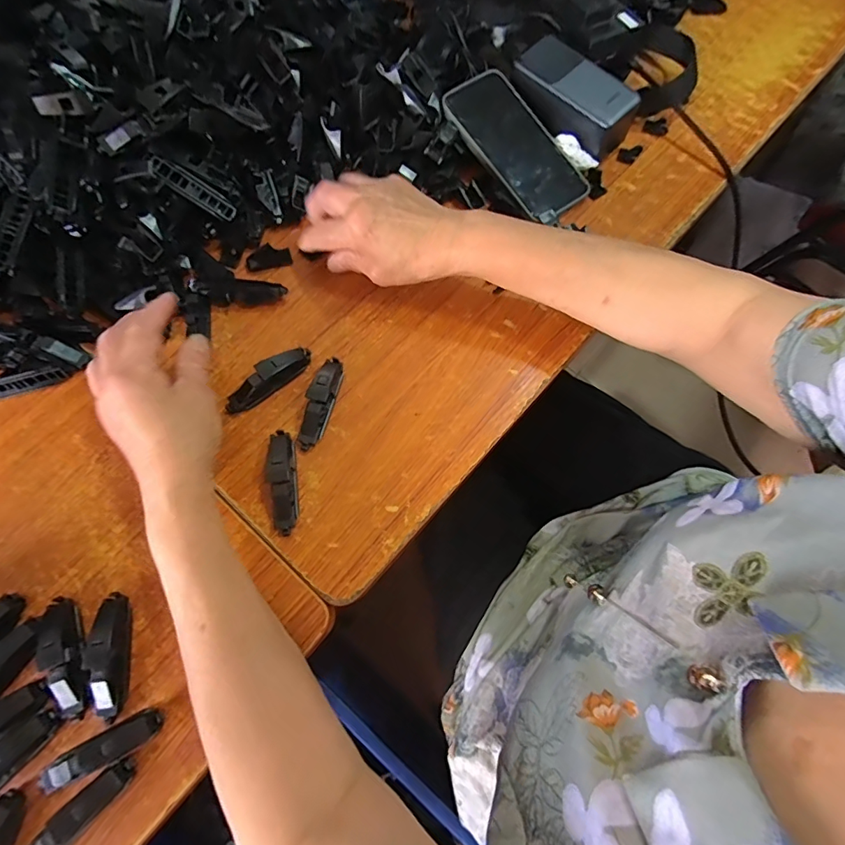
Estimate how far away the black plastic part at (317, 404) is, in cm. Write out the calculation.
Opposite edges: (334, 358), (303, 450)
Real size parallel to the image plane ~ 8.1 cm
Size in pixels = sqrt((334 - 303)**2 + (450 - 358)**2) = 97 px
Focal length ~ 460 px
Distance = focal length * real size / size in pixels = 460 * 8.1 / 97 = 38.4 cm
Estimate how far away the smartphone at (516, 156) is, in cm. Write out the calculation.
Opposite edges: (462, 83), (564, 212)
Real size parallel to the image plane ~ 16.6 cm
Size in pixels = sqrt((564 - 462)**2 + (212 - 83)**2) = 164 px
Distance = focal length * real size / size in pixels = 460 * 16.6 / 164 = 46.6 cm
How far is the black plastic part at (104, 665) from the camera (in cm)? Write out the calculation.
Opposite edges: (112, 593), (107, 722)
Real size parallel to the image plane ~ 8.9 cm
Size in pixels = sqrt((112 - 107)**2 + (722 - 593)**2) = 129 px
Distance = focal length * real size / size in pixels = 460 * 8.9 / 129 = 31.7 cm
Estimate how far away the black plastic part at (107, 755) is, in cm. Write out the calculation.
Opposite edges: (40, 786), (163, 715)
Real size parallel to the image plane ~ 9.2 cm
Size in pixels = sqrt((163 - 40)**2 + (786 - 715)**2) = 142 px
Distance = focal length * real size / size in pixels = 460 * 9.2 / 142 = 29.8 cm
